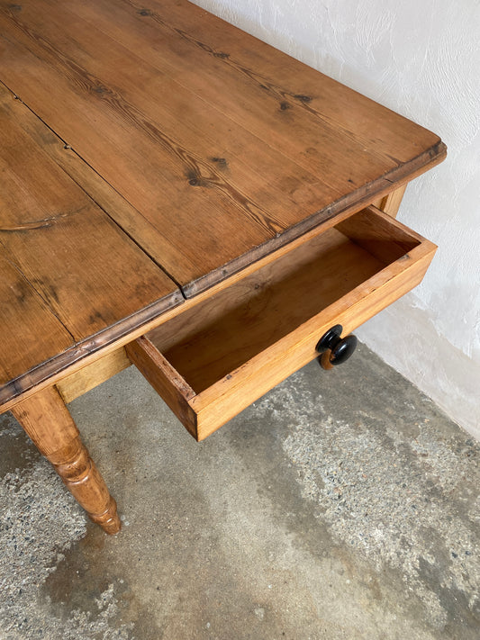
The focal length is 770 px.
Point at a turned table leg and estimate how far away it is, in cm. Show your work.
Pixel: (67, 454)
Endpoints: (31, 396), (116, 531)
Size in the image = √((116 − 31)² + (531 − 396)²) = 160 px
Actual size ≈ 35.0 cm
Depth = focal length × actual size / size in the image = 770 × 35.0 / 160 = 168.4 cm
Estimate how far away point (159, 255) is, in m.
1.53
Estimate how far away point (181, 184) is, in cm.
167.1
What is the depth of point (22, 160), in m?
1.72
